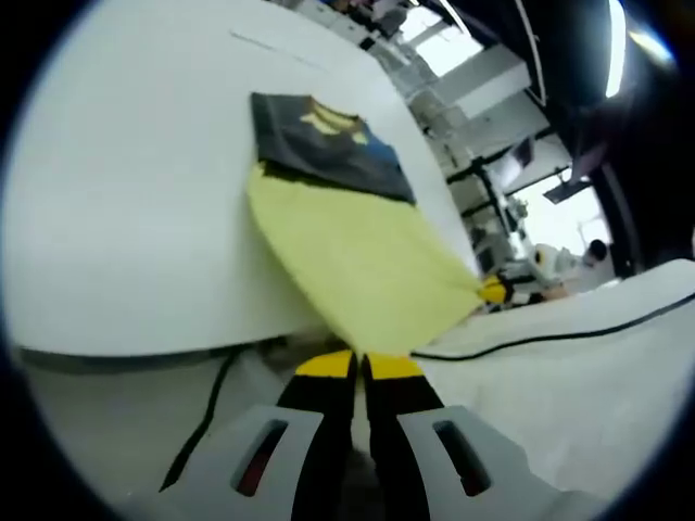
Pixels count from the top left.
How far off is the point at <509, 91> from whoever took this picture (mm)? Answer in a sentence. Seen from the camera, the point at <509, 91> lies at a depth of 2789 millimeters.
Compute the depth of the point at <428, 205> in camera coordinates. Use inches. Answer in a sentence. The depth of the point at <428, 205> is 20.7 inches.
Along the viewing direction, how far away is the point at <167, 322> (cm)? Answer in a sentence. In camera coordinates, the point at <167, 322> has a depth of 12.6 centimeters.
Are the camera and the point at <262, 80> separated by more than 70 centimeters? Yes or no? no
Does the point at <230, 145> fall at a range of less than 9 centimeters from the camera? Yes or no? no
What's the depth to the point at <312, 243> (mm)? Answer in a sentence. The camera is separated from the point at <312, 243> by 236 millimeters.
